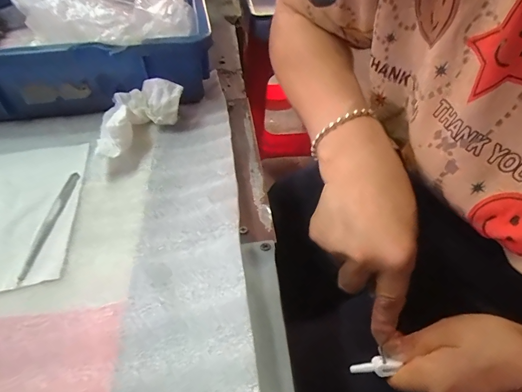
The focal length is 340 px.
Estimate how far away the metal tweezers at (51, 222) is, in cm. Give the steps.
Opposite edges: (77, 173), (17, 283)
Physical size across the line of sight ~ 9.8 cm
Apparent size = sqrt((77 - 17)**2 + (283 - 173)**2) = 125 px
Distance from the camera = focal length * physical size / apparent size = 340 * 9.8 / 125 = 26.7 cm
